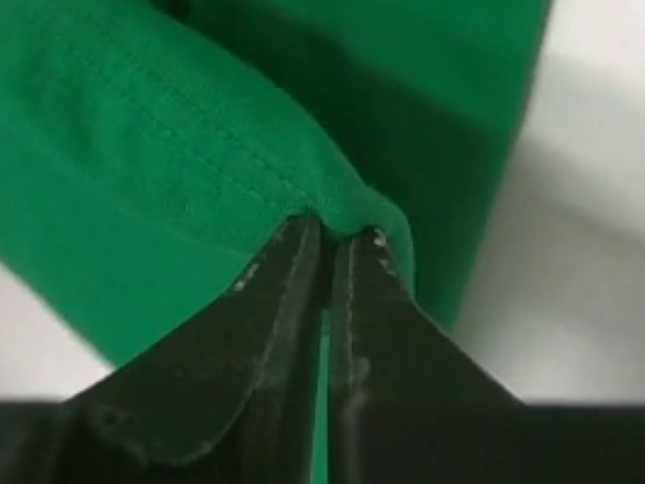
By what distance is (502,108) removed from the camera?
7.70 inches

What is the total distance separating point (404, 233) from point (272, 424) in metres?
0.075

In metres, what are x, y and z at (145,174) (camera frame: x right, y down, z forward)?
(-0.033, -0.013, 0.183)

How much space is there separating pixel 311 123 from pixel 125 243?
0.293 ft

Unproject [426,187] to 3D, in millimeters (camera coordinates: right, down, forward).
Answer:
(23, -12, 213)

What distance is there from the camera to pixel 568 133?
0.624 ft

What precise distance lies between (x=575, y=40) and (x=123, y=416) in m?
0.135

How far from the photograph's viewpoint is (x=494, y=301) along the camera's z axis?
21.6 centimetres

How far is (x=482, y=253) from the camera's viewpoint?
0.705 feet

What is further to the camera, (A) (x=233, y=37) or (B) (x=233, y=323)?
(A) (x=233, y=37)

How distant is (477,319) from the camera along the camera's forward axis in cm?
22.1

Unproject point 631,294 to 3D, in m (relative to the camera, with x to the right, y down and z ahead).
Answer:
(0.062, 0.010, 0.192)

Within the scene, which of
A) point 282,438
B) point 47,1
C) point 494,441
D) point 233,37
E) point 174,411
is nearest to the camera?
point 494,441

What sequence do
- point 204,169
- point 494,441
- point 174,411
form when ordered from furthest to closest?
point 204,169 → point 174,411 → point 494,441

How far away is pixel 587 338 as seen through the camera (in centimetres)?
20.2

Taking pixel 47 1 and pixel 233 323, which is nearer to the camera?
pixel 233 323

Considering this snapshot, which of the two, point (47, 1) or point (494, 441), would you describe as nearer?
point (494, 441)

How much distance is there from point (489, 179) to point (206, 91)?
0.209ft

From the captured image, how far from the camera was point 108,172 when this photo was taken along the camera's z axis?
0.622 feet

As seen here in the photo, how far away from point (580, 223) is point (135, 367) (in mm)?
127

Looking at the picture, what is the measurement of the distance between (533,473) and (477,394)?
4.9cm

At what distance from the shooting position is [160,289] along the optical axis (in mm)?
241

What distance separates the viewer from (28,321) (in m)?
0.382
